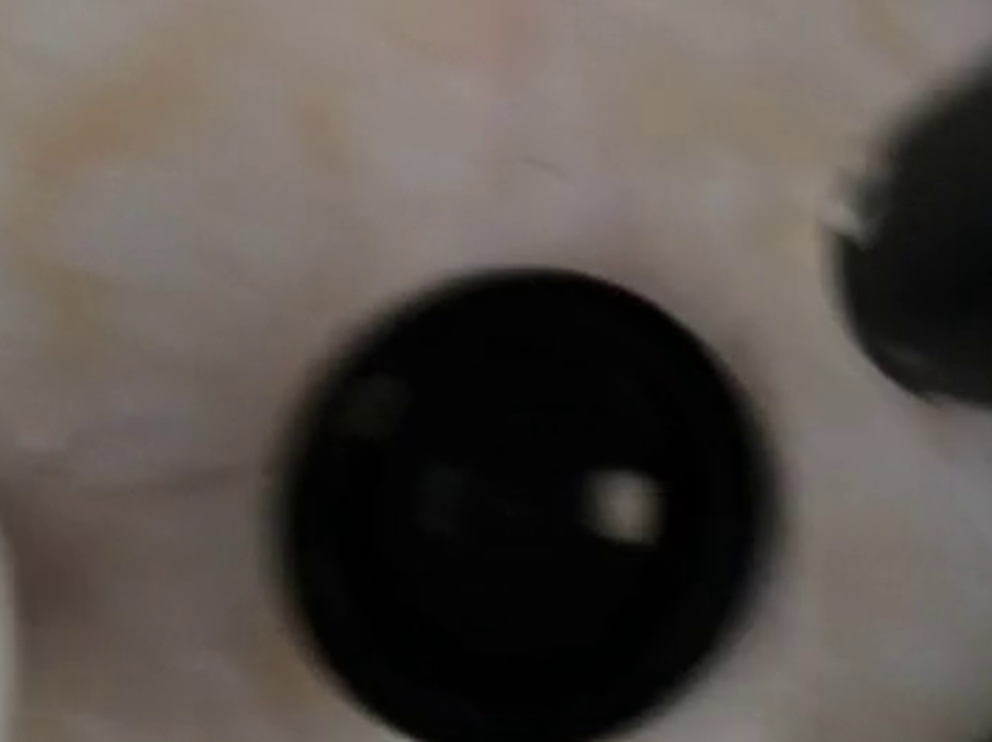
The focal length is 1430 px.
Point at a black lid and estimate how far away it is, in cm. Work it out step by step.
Position in the image: (522, 477)
Opposite edges: (345, 686), (692, 340)
Size in the image = √((692 - 345)² + (686 - 340)²) = 490 px
Physical size ≈ 9.0 cm
Depth = focal length · physical size / size in the image = 1430 · 9.0 / 490 = 26.3 cm
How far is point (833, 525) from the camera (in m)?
0.29
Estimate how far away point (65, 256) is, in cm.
26.9
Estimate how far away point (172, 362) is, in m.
0.27
